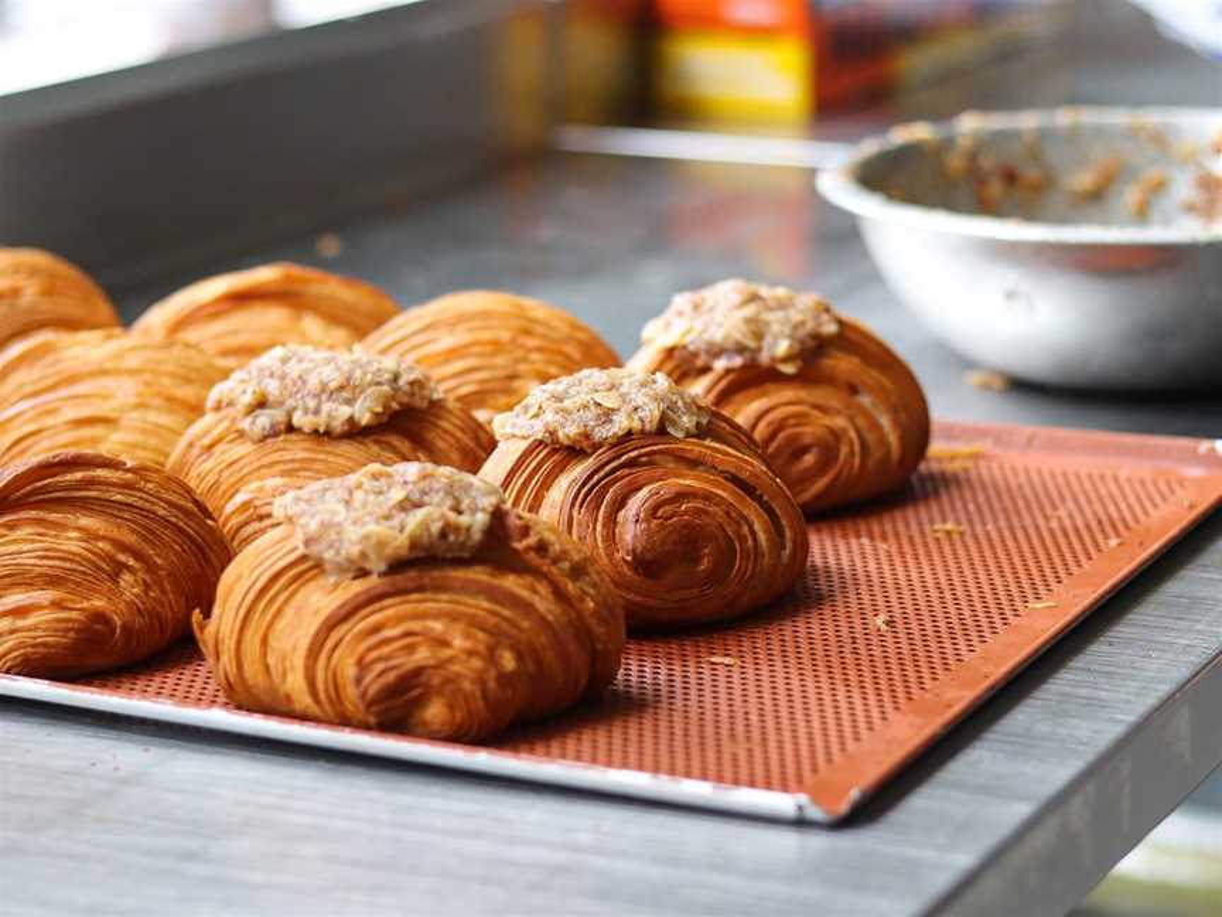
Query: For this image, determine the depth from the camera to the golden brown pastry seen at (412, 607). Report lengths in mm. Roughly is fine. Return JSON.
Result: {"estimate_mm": 900}
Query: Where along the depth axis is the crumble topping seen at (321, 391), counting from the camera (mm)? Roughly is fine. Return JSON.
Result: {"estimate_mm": 1027}
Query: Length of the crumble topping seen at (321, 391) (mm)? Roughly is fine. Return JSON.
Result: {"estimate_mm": 70}
